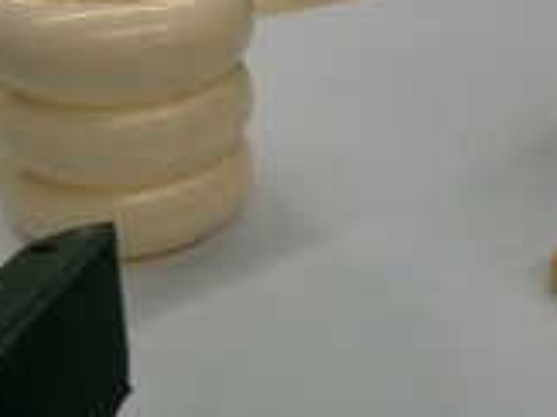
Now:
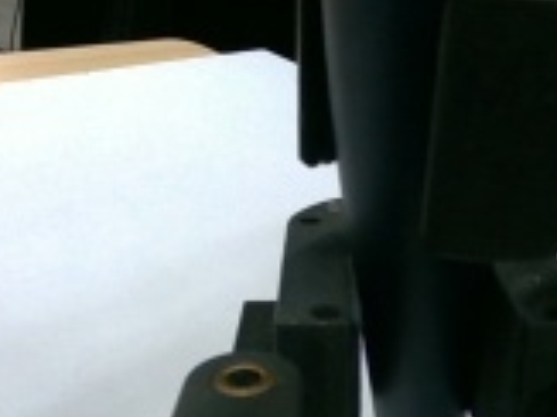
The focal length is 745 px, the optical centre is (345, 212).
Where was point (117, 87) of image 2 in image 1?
out of view
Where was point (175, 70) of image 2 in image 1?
out of view
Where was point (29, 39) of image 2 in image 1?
out of view
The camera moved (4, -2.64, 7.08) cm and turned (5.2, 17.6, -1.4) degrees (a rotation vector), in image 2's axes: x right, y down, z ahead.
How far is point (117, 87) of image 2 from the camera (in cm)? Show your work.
In image 1: out of view, so can't triangulate
Depth by eye ≈ 50.5 cm
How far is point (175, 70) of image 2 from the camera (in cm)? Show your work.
In image 1: out of view, so can't triangulate
Depth by eye ≈ 56.1 cm
